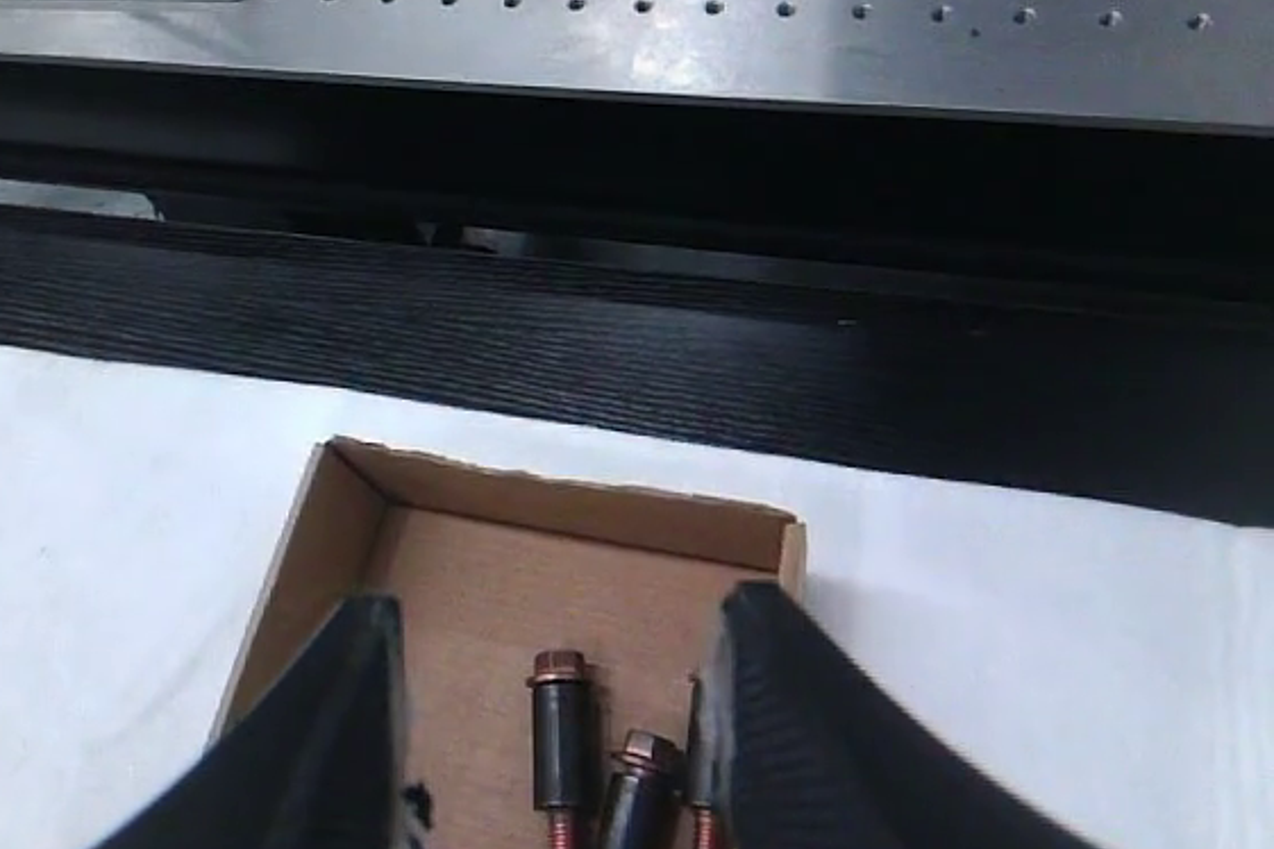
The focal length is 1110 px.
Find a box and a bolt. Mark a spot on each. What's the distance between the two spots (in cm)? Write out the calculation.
Box: pixel (509, 566), depth ~ 37.0 cm
Bolt: pixel (564, 713), depth ~ 33.3 cm
Gap across the image ~ 4.1 cm
Depth gap = 37.0 - 33.3 = 3.7 cm
Distance = sqrt(gap across the image**2 + depth gap**2) = sqrt(4.1**2 + 3.7**2) = 5.5 cm
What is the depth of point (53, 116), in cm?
47.0
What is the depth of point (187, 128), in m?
0.454
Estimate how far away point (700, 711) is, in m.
0.334
